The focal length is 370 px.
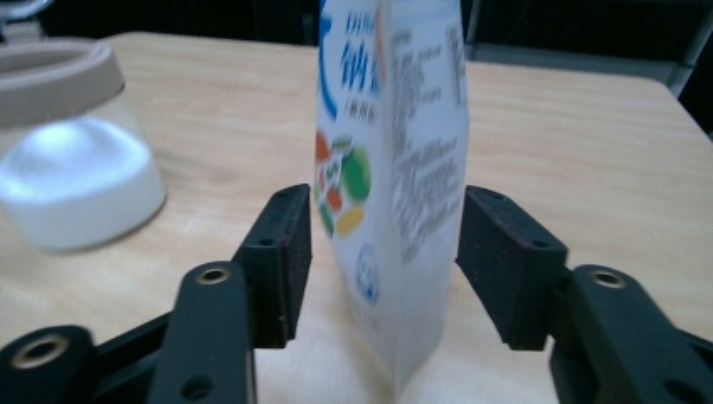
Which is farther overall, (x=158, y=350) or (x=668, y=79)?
(x=668, y=79)

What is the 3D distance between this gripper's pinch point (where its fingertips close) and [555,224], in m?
0.145

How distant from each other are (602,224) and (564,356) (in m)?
0.176

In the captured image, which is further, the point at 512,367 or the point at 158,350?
the point at 512,367

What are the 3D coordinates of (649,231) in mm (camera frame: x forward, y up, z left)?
(205, -17, -166)

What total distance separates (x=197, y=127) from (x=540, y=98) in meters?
0.331

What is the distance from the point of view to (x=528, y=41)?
139.7 cm

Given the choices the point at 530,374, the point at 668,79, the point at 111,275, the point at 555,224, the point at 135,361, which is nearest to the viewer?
the point at 135,361

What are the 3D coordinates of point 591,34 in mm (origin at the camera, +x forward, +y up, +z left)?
(1299, 599, -843)

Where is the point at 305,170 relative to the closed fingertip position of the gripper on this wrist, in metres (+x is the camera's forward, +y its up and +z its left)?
(0.152, 0.029, 0.045)

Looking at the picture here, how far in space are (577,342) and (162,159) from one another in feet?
0.964

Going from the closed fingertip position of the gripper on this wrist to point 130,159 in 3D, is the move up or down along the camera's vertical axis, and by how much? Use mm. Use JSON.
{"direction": "up", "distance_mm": 30}

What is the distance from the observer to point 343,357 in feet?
0.484

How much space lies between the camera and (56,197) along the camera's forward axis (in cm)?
17.9

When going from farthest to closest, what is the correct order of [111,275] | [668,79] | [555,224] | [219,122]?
[668,79], [219,122], [555,224], [111,275]

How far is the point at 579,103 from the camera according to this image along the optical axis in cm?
35.2

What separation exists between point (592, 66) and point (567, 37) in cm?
14.3

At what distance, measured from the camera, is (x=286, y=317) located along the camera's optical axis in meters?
0.076

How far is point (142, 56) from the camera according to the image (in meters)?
0.517

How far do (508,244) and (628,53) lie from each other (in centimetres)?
160.7

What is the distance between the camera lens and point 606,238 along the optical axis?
201mm

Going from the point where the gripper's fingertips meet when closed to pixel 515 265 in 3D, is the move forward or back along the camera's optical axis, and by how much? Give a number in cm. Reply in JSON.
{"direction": "back", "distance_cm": 3.7}

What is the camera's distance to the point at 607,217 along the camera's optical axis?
0.215m

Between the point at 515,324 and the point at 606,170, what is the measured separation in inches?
9.25

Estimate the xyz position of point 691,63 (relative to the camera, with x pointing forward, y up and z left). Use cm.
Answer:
(118.8, 45.2, -109.7)

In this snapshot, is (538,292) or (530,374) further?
(530,374)

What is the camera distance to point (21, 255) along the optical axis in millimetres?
200
